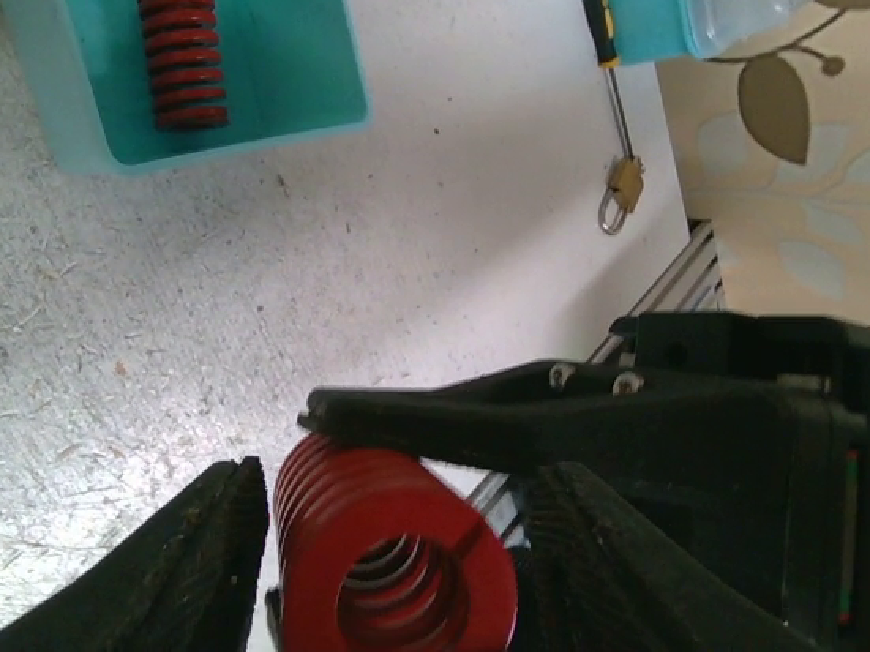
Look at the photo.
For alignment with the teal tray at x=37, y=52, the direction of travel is left.
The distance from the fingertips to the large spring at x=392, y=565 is 1.0 centimeters.
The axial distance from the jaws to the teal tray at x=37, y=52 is 14.3 centimeters.
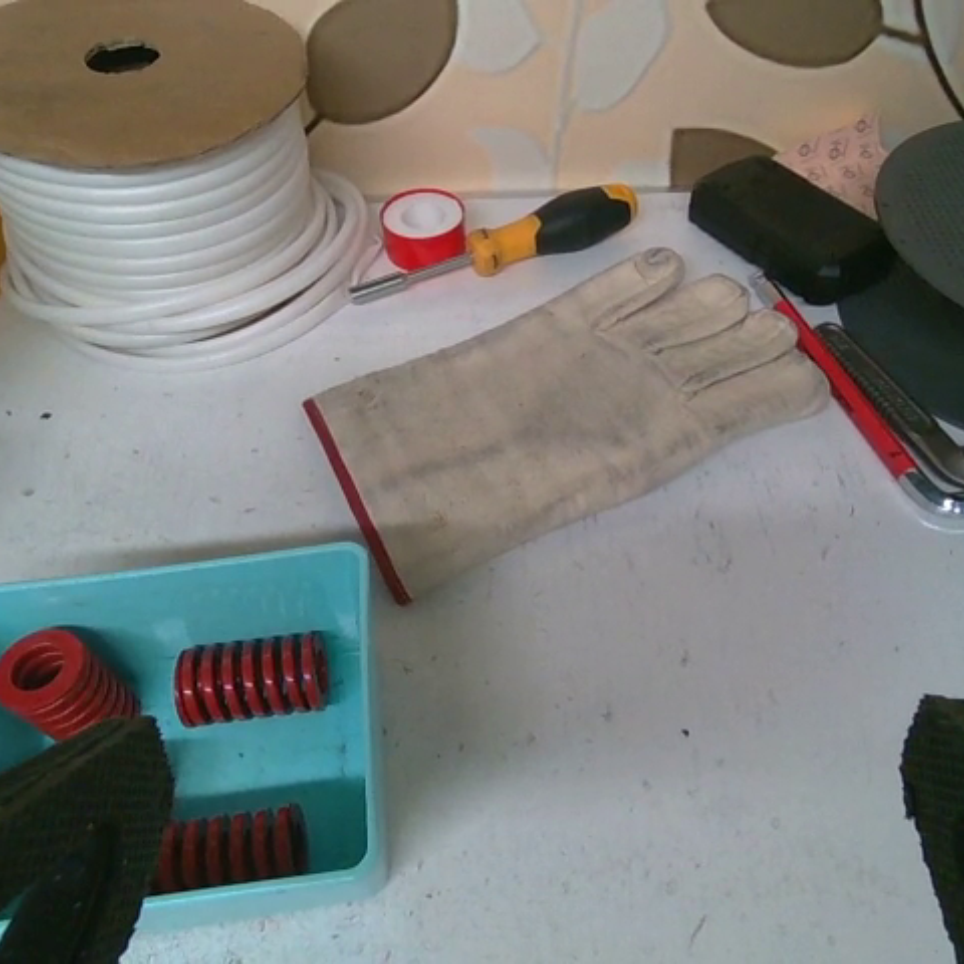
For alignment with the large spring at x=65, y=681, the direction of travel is left.
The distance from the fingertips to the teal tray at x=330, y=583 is 19.7 centimeters.
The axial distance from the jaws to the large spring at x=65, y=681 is 12.6 centimeters.
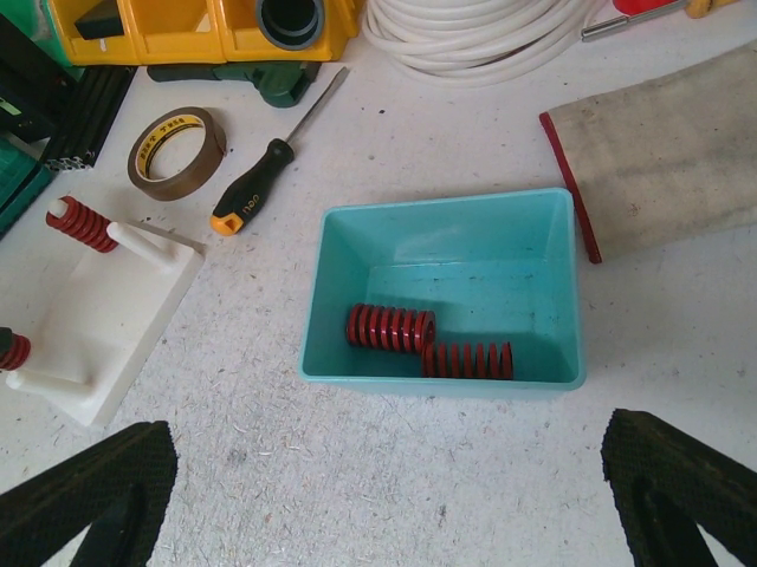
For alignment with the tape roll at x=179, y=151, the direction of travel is left.
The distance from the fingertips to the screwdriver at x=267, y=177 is 33.4 centimeters.
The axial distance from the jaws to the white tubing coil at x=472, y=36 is 33.4 centimeters.
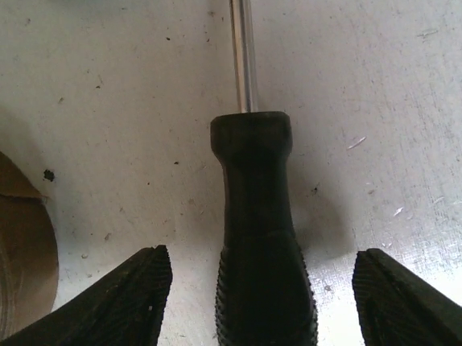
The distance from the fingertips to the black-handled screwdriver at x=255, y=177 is 3.1 centimeters.
